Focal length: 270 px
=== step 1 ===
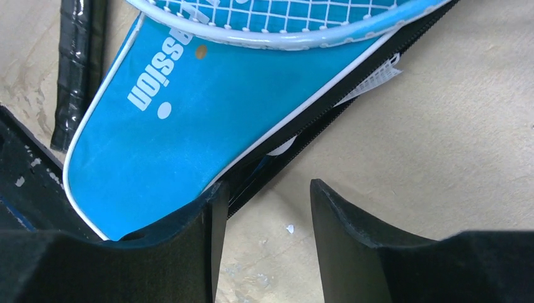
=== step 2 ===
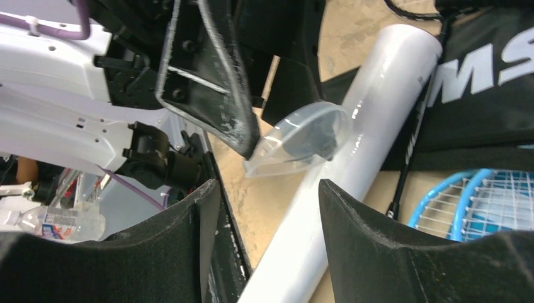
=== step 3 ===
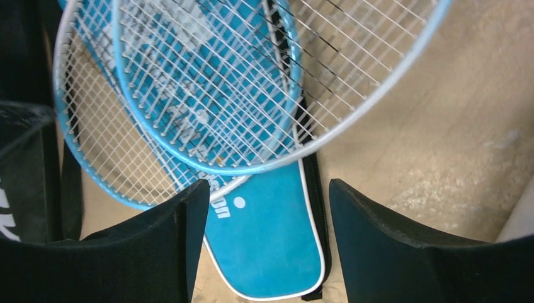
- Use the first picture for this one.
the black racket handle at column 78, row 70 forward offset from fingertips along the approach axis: 8 centimetres
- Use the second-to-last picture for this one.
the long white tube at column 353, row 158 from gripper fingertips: 14 centimetres
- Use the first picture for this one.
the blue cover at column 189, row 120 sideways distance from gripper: left: 4 centimetres
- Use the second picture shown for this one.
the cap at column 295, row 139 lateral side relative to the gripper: right
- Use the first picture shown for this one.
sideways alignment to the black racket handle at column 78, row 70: left: 13 centimetres
